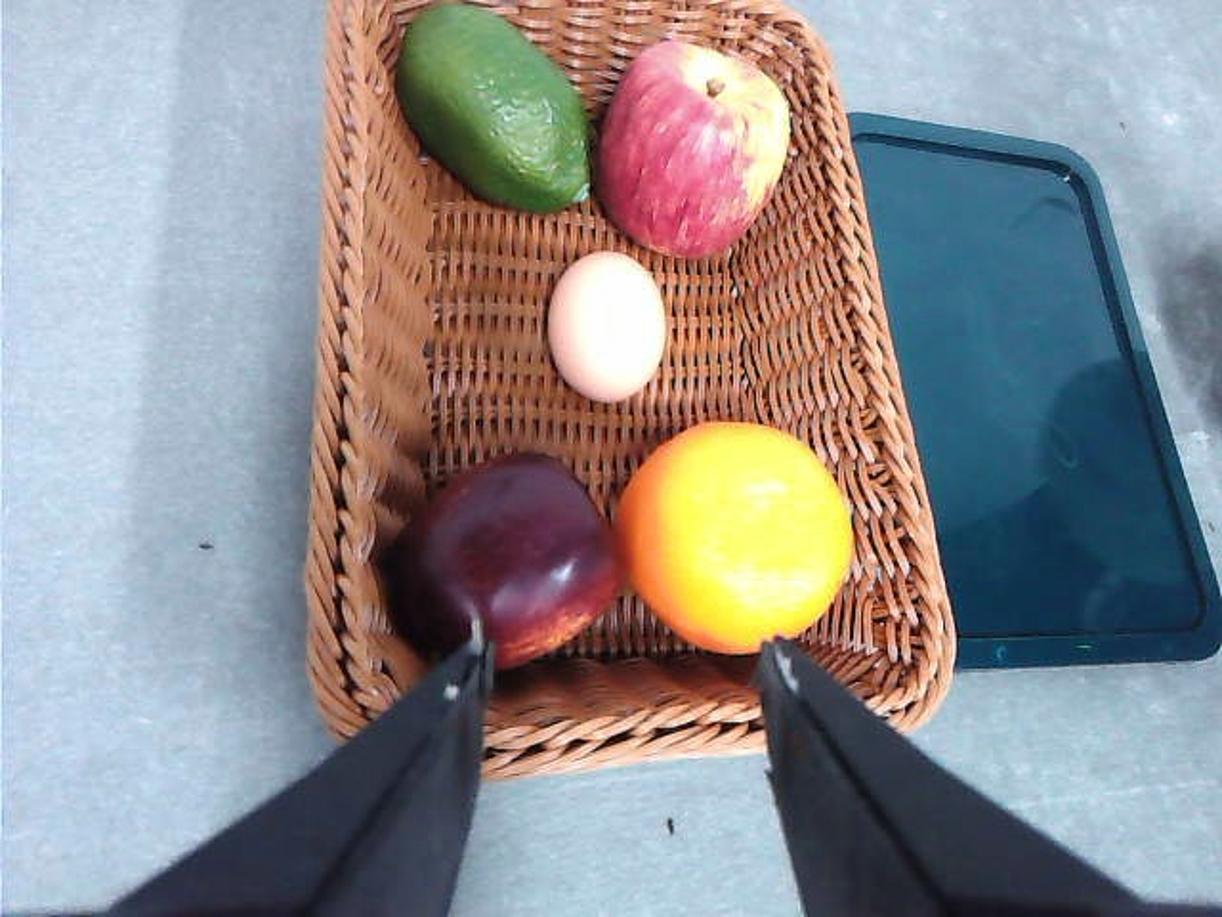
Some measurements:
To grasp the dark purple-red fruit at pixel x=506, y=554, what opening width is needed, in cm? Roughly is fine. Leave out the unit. 7
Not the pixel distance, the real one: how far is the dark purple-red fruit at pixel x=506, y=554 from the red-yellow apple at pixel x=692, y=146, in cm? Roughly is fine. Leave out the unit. 16
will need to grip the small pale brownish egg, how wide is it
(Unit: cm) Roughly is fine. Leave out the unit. 4
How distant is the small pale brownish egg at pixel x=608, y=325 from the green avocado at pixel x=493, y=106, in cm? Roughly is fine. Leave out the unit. 9
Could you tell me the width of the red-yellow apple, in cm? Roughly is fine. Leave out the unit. 7
